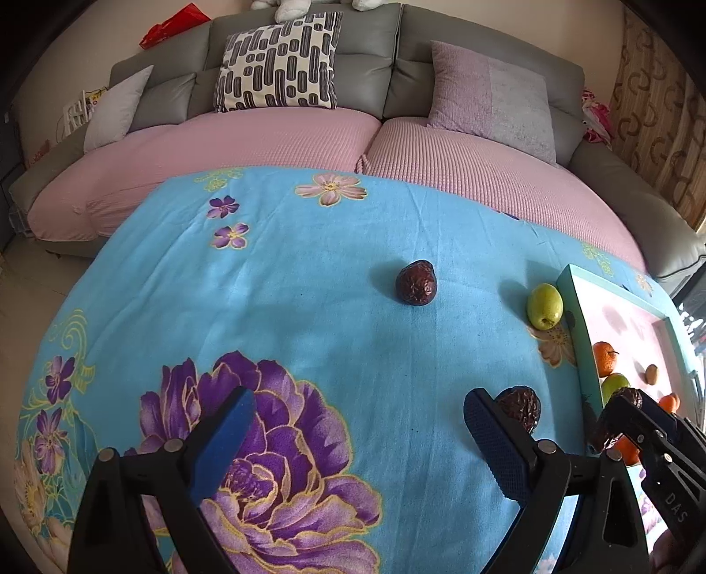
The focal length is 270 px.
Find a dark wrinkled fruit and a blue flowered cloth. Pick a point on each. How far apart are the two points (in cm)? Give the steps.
Dark wrinkled fruit: at (415, 285), depth ≈ 20.8 cm
Blue flowered cloth: at (256, 277), depth ≈ 22.1 cm
Gap across the image ≈ 13.3 cm
Depth gap = 22.1 − 20.8 = 1.3 cm
Distance = √(gap across the image² + depth gap²) = √(13.3² + 1.3²) = 13.4 cm
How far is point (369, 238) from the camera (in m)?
0.26
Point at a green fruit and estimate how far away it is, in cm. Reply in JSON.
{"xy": [545, 305], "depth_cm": 20.6}
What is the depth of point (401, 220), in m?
0.29
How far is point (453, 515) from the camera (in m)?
0.13
